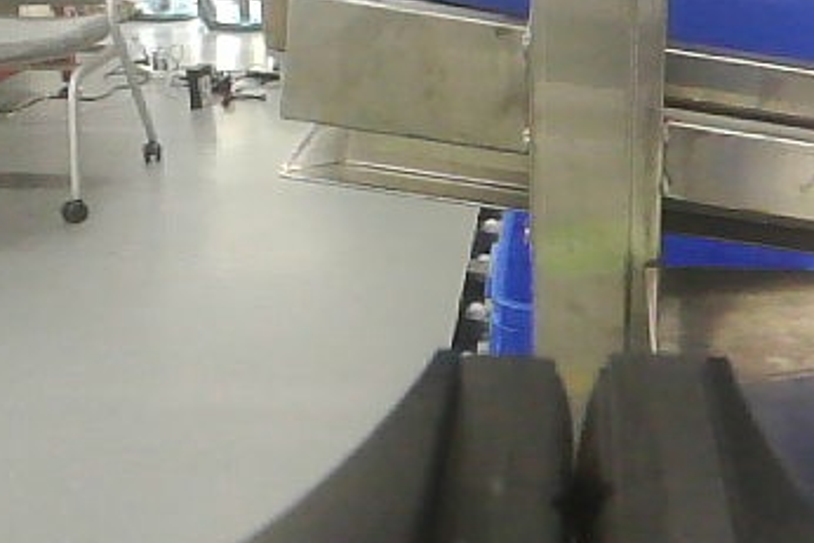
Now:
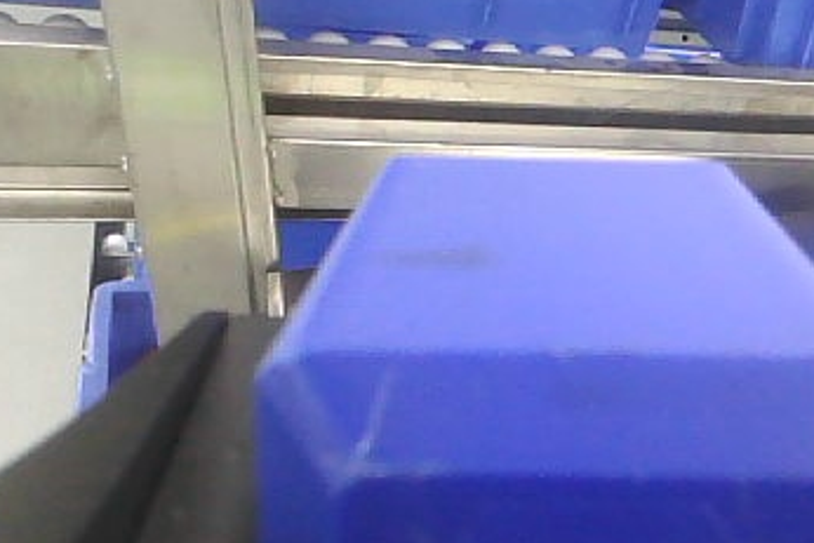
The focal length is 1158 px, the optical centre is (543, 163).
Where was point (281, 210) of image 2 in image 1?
[666, 199]
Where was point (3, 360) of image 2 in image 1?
hidden
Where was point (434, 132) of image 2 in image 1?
out of view
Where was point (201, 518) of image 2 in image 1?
on the gripper
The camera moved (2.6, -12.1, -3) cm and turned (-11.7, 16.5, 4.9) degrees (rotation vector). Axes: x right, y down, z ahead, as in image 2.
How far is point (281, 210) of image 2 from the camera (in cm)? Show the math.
Match in image 1: (666, 199)
Lens distortion: small
Without the rotation = (666, 199) rotated by (11.7, -16.5, -4.9) degrees = (320, -38)
Parallax in y = -38 - 210 = -248 px
Pixels from centre = -38 - 163 = -201 px
Depth = (focal length · move down - pixels from centre · move ahead) / parallax = (1158 · (-12.1) - (-201) · (-3)) / (-248) = (-14011.8 - 603) / (-248) = -14614.8 / (-248) = 58.9 cm
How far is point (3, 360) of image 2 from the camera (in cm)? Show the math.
Match in image 1: hidden, so can't triangulate
Estimated depth ≈ 170.1 cm
